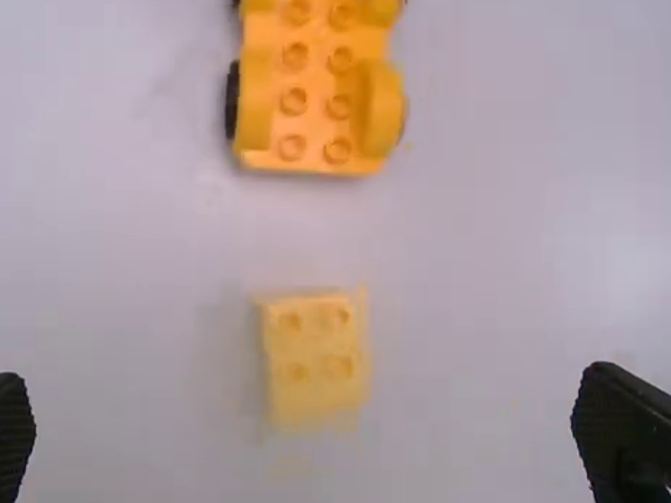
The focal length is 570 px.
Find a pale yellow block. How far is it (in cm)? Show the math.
Pixel: (314, 357)
Edges: (263, 364), (368, 356)
Apparent size = √((368 - 263)² + (364 - 356)²) = 105 px
Actual size ≈ 3.5 cm
Distance = focal length · actual size / apparent size = 570 · 3.5 / 105 = 19.0 cm
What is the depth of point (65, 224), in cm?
19.5
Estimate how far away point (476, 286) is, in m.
0.22
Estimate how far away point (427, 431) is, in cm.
21.4
